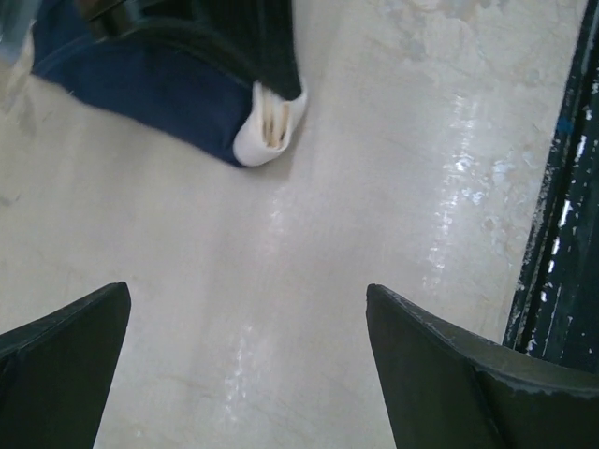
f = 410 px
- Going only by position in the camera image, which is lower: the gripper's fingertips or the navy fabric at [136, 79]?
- the gripper's fingertips
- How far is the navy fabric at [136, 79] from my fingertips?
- approx. 21.5 cm
